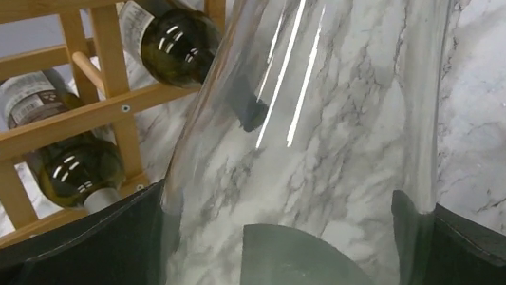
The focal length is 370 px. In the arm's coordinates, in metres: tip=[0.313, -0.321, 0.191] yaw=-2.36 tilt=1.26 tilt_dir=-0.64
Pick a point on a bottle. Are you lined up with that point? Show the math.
Bottle: at (77, 171)
Where the gripper would land if lowered straight down: (380, 236)
Offset right in the image ~ -0.241 m
Offset up in the image ~ 0.058 m
Image right, in the arm's axes = (cos(yaw), sin(yaw)) = (cos(-2.36), sin(-2.36)) = (-0.710, -0.704)
Image up, in the arm's axes = (-sin(yaw), cos(yaw)) = (0.704, -0.710)
Move = offset right * image right + offset up * image up = -0.241 * (-0.710, -0.704) + 0.058 * (0.704, -0.710) = (0.212, 0.128) m
New position = tip + move = (0.313, -0.321) + (0.212, 0.128) = (0.525, -0.193) m
Length of the move = sqrt(0.212**2 + 0.128**2) = 0.248 m
Lined up (within 0.02 m)? 0.248 >= 0.02, so no
